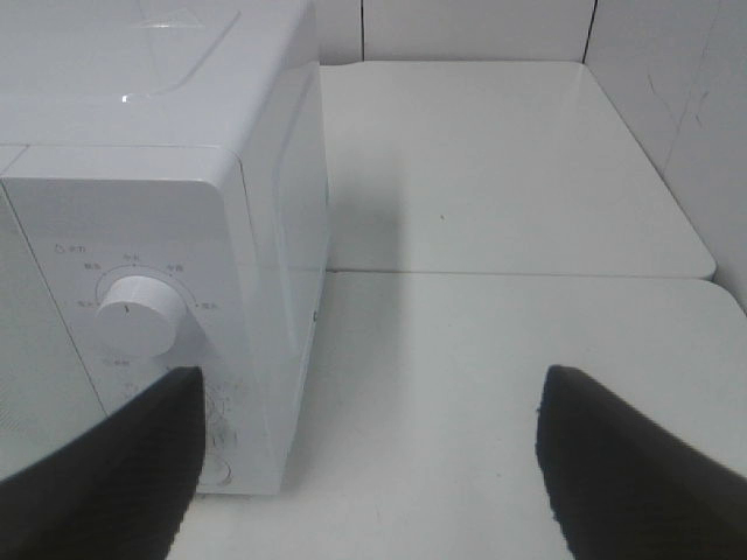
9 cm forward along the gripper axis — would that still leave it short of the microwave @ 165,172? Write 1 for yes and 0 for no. 1
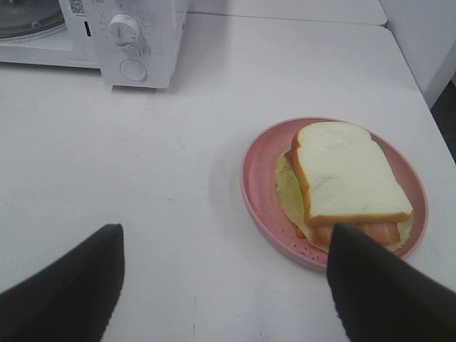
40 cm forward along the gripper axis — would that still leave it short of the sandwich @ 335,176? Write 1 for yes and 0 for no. 0
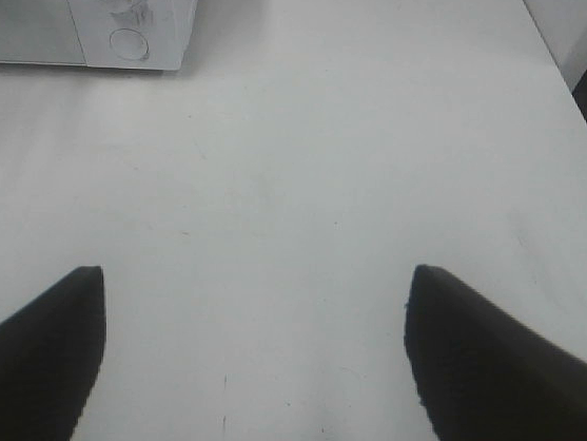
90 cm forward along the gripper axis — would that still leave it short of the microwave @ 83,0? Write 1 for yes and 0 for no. 0
